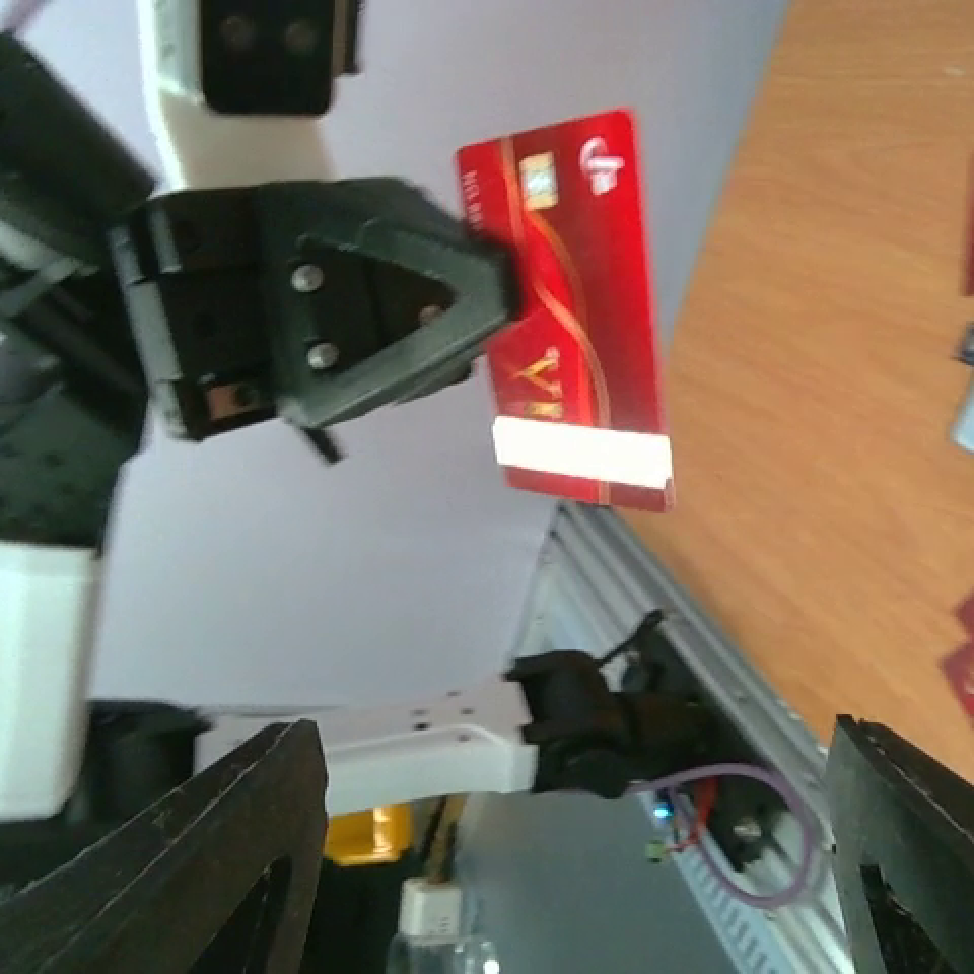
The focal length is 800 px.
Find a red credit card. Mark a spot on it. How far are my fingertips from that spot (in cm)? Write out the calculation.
Where the fingertips would meet: pixel (575, 764), depth ≈ 9.5 cm
Red credit card: pixel (550, 191), depth ≈ 17.2 cm
Forward = object depth - fingertip depth = 17.2 - 9.5 = 7.7 cm
Right of the fingertips ≈ -0.5 cm
Down from the fingertips ≈ -9.6 cm
Distance = √(forward² + right² + down²) = √(7.7² + (-0.5)² + (-9.6)²) = 12.3 cm
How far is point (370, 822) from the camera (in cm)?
96.8
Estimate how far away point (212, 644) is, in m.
0.761
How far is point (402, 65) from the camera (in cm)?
60.6
